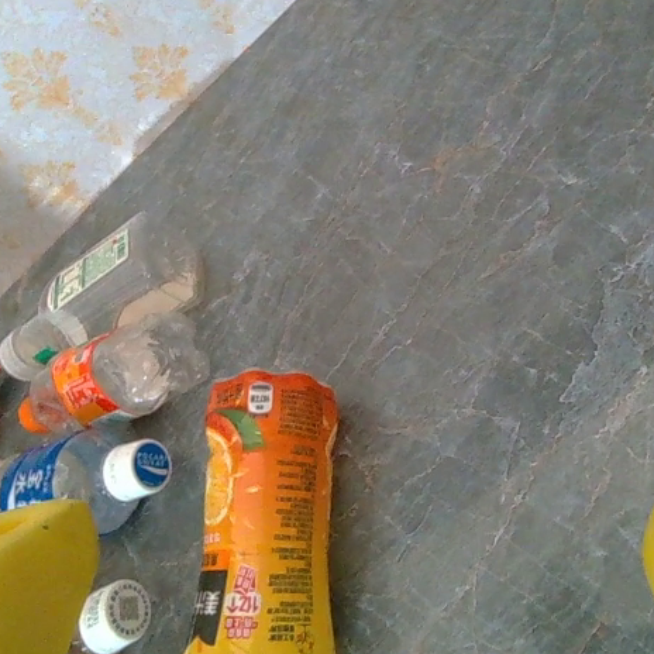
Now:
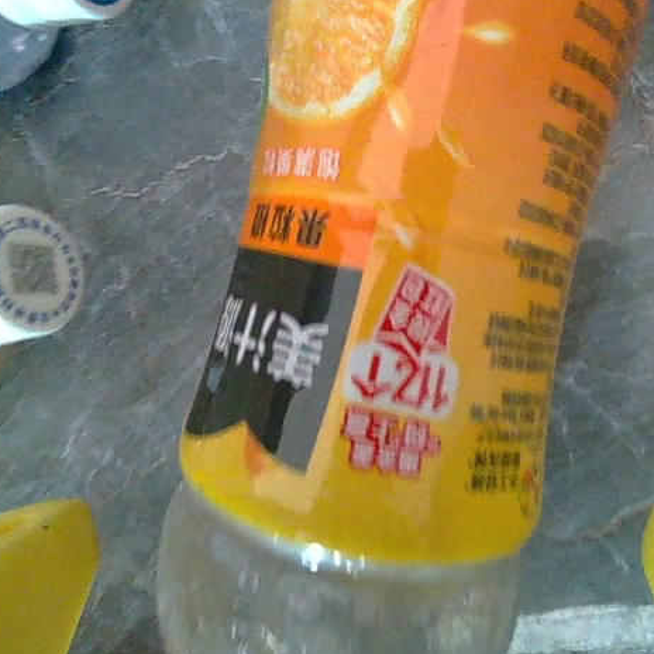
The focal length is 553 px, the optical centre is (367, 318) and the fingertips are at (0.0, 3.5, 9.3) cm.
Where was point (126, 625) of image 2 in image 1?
out of view
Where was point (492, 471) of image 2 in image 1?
[279, 633]
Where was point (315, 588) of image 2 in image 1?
out of view
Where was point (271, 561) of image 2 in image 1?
out of view
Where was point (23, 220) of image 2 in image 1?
[125, 585]
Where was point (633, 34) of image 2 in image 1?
[309, 470]
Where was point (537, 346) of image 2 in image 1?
[294, 583]
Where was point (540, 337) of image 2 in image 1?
[295, 579]
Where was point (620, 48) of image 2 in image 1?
[302, 477]
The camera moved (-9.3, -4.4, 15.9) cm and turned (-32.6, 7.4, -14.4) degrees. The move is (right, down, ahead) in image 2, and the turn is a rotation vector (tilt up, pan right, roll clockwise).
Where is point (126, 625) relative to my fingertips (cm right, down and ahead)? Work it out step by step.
Match in image 1: out of view, so can't triangulate
Estimated depth ≈ 15.9 cm
Right of the camera = (x − centre x) × depth ÷ focal length = (126 − 367) × 15.9 ÷ 553 = -6.9 cm
Down from the camera = (y − centre y) × depth ÷ focal length = (625 − 318) × 15.9 ÷ 553 = 8.8 cm
From the fingertips = (right, down, depth) − fingertips = (-6.9, 8.8, 15.9) − (0.0, 3.5, 9.3) = (-6.9, 5.3, 6.6) cm
Would the fingertips close on that exact spot? no
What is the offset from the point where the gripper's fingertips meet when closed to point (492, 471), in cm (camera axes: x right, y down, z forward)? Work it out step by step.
Match in image 1: (279, 633)
Lens distortion: small
With the camera's turn undone = (279, 633) rotated by (32.6, -7.4, 14.4) degrees = (187, 260)
Parallax in x = 187 − 492 = -305 px
Pixels from centre = 187 − 367 = -180 px
Depth = (focal length × move right − pixels from centre × move ahead) ÷ parallax = (553 × (-9.3) − (-180) × 15.9) ÷ (-305) = (-5142.9 − (-2862)) ÷ (-305) = -2280.9 ÷ (-305) = 7.5 cm
Right of the camera = (x − centre x) × depth ÷ focal length = (492 − 367) × 7.5 ÷ 553 = 1.7 cm
Down from the camera = (y − centre y) × depth ÷ focal length = (471 − 318) × 7.5 ÷ 553 = 2.1 cm
From the fingertips = (right, down, depth) − fingertips = (1.7, 2.1, 7.5) − (0.0, 3.5, 9.3) = (1.7, -1.4, -1.8) cm
Would the fingertips close on that exact spot? no
